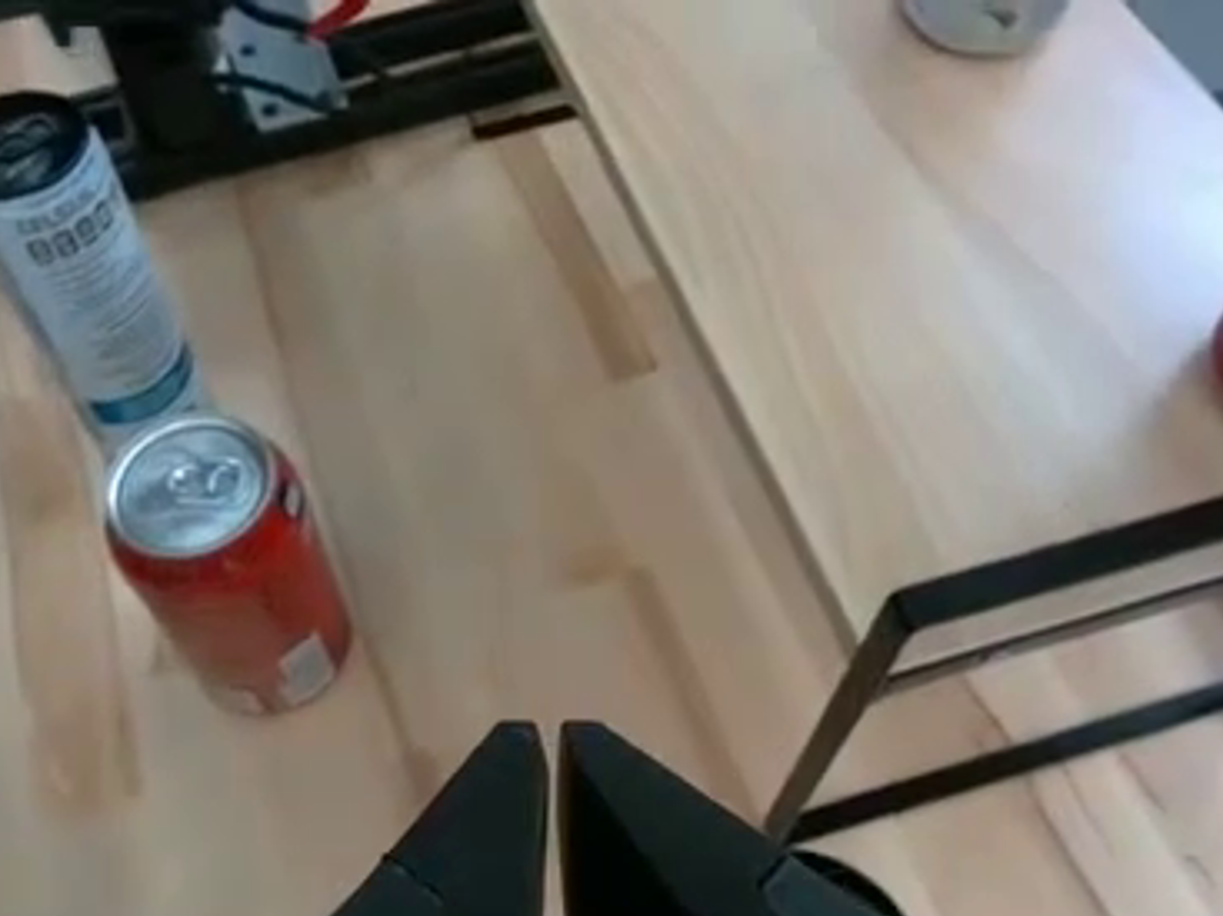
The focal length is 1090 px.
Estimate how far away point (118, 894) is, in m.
0.402
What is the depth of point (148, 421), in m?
0.467
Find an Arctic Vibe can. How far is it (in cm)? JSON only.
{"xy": [38, 198], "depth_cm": 36.2}
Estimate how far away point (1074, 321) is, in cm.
31.4
